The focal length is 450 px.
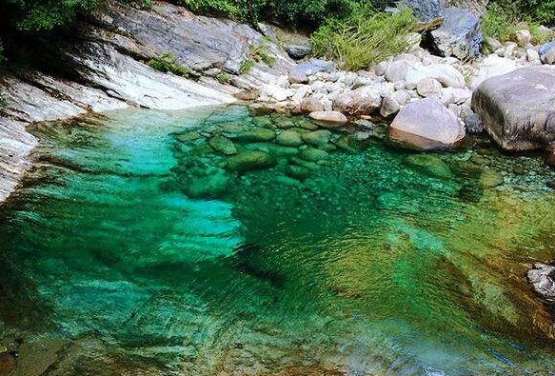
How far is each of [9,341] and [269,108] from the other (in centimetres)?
755

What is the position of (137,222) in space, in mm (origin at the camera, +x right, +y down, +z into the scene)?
(-1859, 458, 6085)

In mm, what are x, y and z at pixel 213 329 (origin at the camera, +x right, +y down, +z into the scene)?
(-607, 1359, 4324)

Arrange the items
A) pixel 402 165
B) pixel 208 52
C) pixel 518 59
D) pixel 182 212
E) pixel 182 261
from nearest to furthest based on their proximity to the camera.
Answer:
pixel 182 261 < pixel 182 212 < pixel 402 165 < pixel 208 52 < pixel 518 59

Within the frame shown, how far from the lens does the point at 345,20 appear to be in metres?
12.8

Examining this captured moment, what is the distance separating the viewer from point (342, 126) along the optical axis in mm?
10092

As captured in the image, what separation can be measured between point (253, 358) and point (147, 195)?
3.55 m

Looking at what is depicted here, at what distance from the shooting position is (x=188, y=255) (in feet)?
18.1

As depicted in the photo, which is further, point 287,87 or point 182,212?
point 287,87

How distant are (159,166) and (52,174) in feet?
5.21

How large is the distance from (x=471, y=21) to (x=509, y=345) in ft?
37.8

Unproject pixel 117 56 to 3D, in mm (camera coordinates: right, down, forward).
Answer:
(-3483, -2872, 10022)

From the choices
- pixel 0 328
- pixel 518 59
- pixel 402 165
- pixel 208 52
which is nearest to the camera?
pixel 0 328

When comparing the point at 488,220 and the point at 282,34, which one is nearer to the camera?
the point at 488,220

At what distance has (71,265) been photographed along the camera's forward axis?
5136mm

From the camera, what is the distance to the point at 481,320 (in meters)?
4.56

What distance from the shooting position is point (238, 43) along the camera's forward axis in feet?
37.6

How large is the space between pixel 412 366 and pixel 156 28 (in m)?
9.44

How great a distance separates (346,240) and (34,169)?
473 centimetres

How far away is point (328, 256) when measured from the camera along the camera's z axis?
5623 millimetres

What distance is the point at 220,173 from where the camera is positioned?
7.66m

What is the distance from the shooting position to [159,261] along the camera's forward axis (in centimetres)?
536

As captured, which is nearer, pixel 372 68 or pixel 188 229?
pixel 188 229
